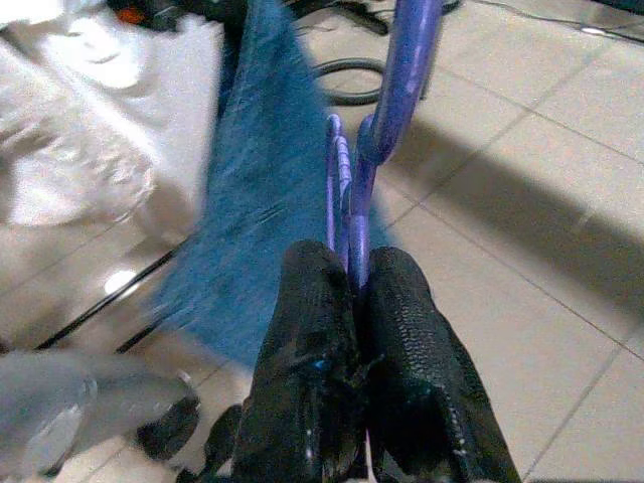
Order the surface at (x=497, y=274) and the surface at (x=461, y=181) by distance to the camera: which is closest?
the surface at (x=497, y=274)
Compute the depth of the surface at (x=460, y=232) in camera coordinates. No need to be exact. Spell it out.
nine hundred forty-six millimetres
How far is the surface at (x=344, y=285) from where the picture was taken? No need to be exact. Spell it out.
seventy-seven millimetres
